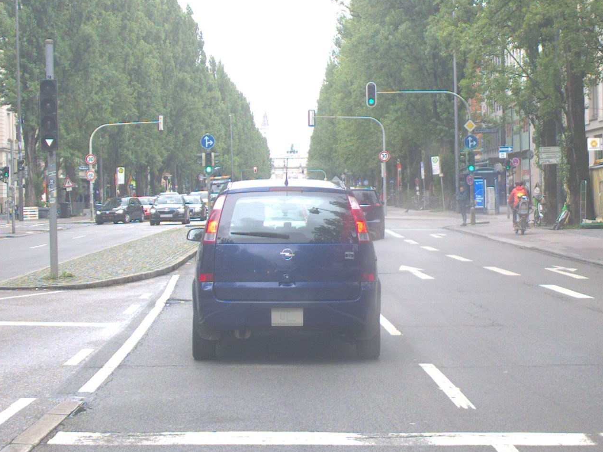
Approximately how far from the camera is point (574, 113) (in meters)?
56.9

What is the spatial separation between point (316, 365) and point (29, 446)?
488 centimetres

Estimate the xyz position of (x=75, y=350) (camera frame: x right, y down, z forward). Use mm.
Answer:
(-2171, 1188, 15696)

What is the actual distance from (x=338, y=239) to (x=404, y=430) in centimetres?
395

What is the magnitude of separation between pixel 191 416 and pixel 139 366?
3226 millimetres

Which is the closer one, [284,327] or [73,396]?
[73,396]

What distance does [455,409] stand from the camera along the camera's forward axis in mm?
11316

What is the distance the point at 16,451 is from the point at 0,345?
6.53 meters

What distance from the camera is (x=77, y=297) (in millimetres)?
22574

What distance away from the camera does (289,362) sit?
14.2 meters

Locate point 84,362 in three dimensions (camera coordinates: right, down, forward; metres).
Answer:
(-1.89, 1.19, 14.29)

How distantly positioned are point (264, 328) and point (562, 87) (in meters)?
44.7

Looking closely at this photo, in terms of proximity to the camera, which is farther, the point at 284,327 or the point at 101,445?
the point at 284,327

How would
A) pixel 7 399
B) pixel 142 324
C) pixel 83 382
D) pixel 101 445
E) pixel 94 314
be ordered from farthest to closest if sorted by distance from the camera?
pixel 94 314, pixel 142 324, pixel 83 382, pixel 7 399, pixel 101 445

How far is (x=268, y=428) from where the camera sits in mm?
10379

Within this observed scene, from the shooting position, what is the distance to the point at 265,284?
1366 cm

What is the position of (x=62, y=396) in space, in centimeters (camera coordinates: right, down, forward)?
(-176, 125, 1203)

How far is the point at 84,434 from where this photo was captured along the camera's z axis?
1015 centimetres

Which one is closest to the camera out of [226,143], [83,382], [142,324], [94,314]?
[83,382]

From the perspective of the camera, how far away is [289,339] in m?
14.0

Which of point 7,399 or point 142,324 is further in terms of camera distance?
point 142,324

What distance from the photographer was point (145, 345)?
16024 mm

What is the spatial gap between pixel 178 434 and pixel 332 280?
3777 mm
